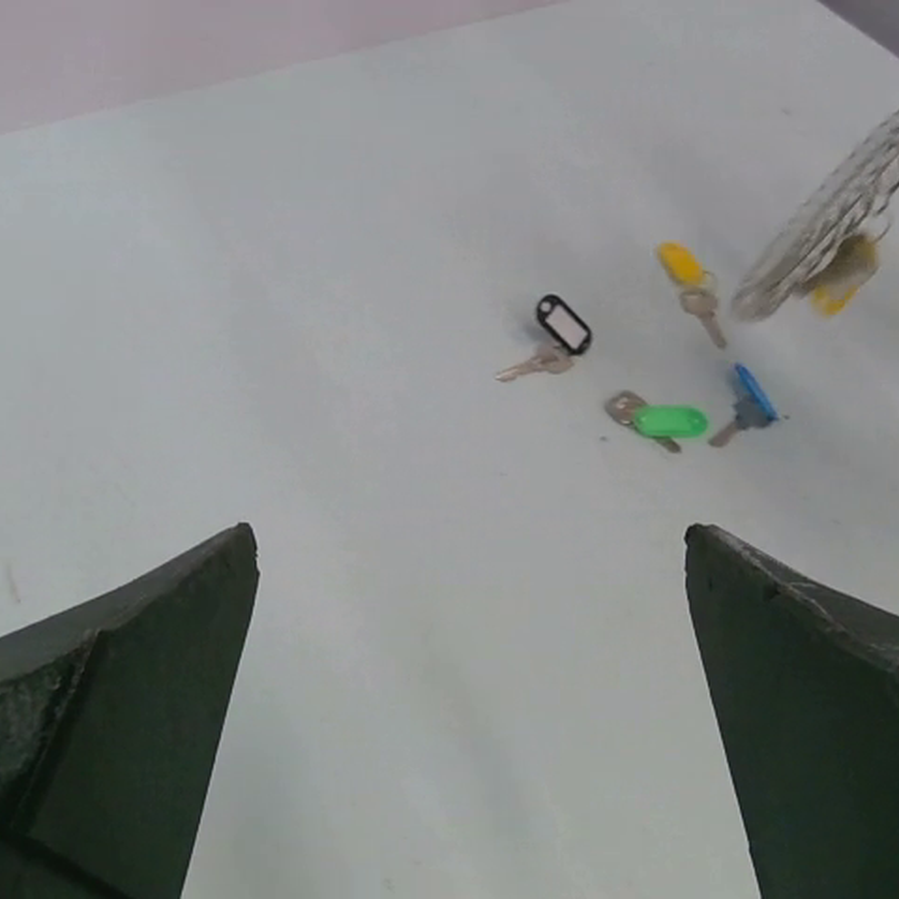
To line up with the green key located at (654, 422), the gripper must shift right.
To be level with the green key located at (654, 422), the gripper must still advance 221 millimetres.
